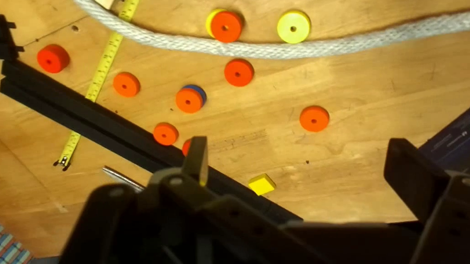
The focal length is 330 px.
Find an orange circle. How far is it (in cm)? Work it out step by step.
Position in the image: (313, 118)
Edges: (299, 119), (329, 119)
Apparent size = 329 - 299 = 30 px
Physical size ~ 3.8 cm
Distance = focal length * physical size / apparent size = 330 * 3.8 / 30 = 41.8 cm
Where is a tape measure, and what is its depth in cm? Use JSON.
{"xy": [131, 2], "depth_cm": 41.0}
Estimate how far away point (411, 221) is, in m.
0.51
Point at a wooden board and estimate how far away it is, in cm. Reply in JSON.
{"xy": [392, 90], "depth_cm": 40.4}
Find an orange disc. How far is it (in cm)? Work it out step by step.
Position in the image: (226, 21)
Edges: (210, 26), (241, 26)
Apparent size = 241 - 210 = 31 px
Physical size ~ 3.6 cm
Distance = focal length * physical size / apparent size = 330 * 3.6 / 31 = 38.3 cm
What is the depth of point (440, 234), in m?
0.08
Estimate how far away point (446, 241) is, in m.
0.08
